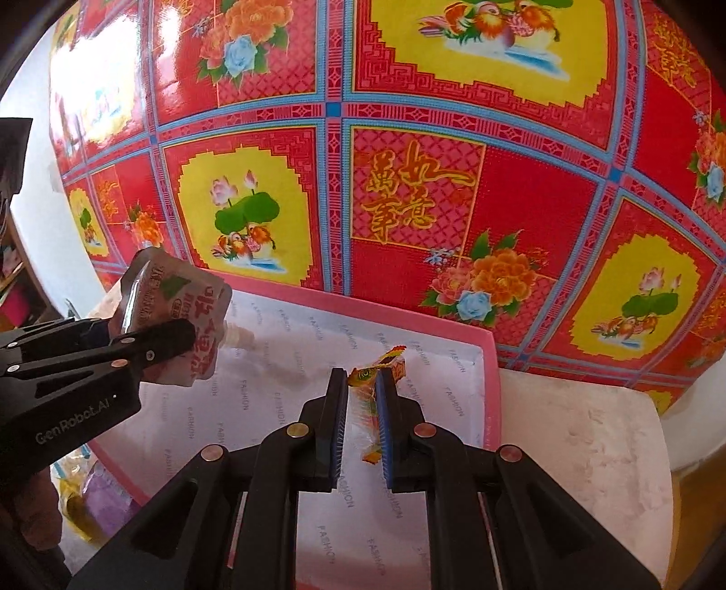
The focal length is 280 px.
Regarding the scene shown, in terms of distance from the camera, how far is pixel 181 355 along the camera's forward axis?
0.450 feet

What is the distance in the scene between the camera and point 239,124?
125mm

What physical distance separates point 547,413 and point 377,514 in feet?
0.45

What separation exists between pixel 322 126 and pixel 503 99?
9.0cm

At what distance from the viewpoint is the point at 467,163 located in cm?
11.5

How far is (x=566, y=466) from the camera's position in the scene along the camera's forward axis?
12.5cm

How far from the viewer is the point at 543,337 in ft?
0.56

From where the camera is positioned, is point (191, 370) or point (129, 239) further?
point (129, 239)

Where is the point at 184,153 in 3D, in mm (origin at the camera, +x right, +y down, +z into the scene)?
(-125, -105, 144)

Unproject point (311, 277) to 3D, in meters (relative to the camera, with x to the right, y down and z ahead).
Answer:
(-0.036, -0.019, 0.192)

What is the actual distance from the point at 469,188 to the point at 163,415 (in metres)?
0.23

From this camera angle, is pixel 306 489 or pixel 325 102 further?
pixel 325 102

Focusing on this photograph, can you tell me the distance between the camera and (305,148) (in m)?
0.13

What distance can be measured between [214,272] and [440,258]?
18.0 cm

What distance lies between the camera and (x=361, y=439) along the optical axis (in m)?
0.15

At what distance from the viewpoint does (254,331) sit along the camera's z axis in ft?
0.68

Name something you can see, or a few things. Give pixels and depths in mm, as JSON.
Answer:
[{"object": "candy", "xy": [368, 409], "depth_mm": 142}]

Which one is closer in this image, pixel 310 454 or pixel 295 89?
pixel 310 454
